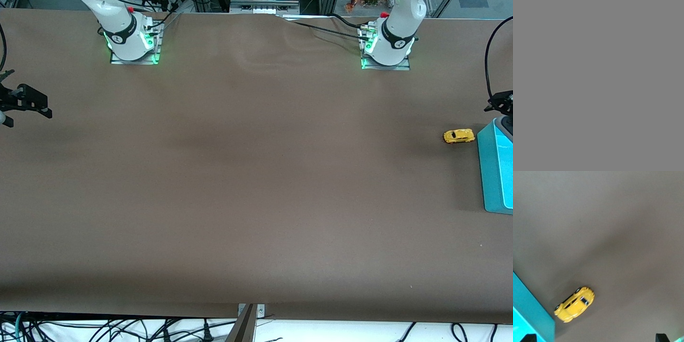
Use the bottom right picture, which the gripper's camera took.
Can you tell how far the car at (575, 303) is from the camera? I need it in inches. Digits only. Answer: 18.5
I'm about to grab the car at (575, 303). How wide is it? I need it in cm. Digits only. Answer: 4.8
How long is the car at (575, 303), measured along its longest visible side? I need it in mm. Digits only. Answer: 106
